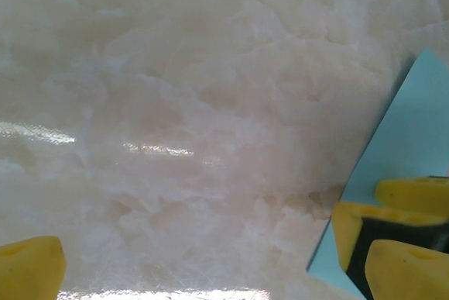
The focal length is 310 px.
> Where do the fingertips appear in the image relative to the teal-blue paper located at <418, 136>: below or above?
In the image, the fingertips are below the teal-blue paper located at <418, 136>.
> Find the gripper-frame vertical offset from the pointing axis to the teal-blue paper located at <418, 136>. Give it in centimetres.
The up/down offset of the teal-blue paper located at <418, 136> from the tool axis, in the gripper frame, is 3.3 centimetres down.
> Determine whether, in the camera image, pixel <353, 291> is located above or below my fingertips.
Pixel <353, 291> appears below the fingertips in the camera image.
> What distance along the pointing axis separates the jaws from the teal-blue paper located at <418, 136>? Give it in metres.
Only counting the approach direction, the teal-blue paper located at <418, 136> is forward of the fingertip plane by 0.158 metres.
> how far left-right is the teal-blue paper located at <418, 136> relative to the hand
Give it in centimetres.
The arm's lateral step to align the jaws with the teal-blue paper located at <418, 136> is 16.7 centimetres to the right.
